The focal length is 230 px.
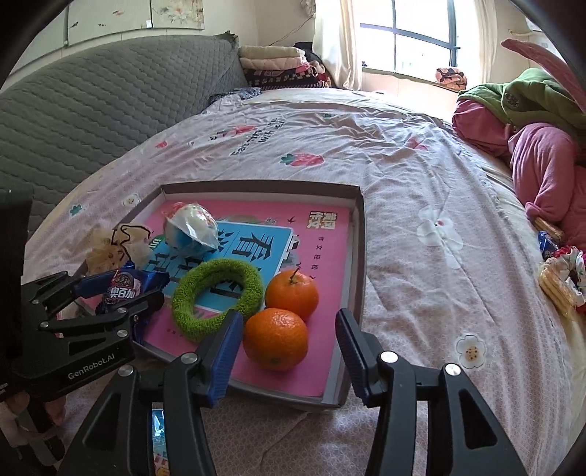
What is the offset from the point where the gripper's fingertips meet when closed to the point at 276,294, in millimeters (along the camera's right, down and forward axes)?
(-11, -11, 18)

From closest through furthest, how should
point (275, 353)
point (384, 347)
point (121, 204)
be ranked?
1. point (275, 353)
2. point (384, 347)
3. point (121, 204)

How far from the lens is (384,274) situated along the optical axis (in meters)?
0.191

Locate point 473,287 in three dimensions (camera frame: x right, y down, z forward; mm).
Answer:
(183, 32, 169)

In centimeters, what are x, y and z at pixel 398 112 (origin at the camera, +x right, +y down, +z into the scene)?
(37.0, -49.5, 59.5)

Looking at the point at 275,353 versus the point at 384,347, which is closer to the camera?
the point at 275,353

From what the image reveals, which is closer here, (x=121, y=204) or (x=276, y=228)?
(x=276, y=228)

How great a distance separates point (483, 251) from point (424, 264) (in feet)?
0.341

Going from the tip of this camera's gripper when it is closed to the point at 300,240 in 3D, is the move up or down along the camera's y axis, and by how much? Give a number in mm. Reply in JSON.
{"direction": "up", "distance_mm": 52}

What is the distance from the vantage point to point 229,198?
0.960 ft

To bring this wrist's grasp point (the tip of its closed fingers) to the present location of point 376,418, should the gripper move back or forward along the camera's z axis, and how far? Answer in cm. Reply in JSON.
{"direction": "back", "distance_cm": 2.6}

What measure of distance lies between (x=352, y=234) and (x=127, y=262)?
0.234 m

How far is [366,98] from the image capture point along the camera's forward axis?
0.950 m

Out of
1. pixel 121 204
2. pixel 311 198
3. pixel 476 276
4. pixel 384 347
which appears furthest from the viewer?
pixel 121 204

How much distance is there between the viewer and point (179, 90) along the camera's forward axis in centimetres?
81.9

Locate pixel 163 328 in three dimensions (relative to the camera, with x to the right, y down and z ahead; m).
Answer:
(-0.108, 0.061, 0.161)

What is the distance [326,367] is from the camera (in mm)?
133

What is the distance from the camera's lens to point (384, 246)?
0.215 meters

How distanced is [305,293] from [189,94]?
128.8 centimetres

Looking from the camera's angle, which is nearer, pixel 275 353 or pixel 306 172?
pixel 275 353

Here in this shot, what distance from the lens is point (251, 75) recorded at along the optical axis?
1.356 metres

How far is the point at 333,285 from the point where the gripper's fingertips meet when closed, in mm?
64

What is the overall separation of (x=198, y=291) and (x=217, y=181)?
0.177 m

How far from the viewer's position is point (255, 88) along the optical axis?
1200 millimetres

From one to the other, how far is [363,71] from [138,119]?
2414 mm

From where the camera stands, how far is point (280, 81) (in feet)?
4.559

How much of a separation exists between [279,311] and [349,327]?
0.047 m
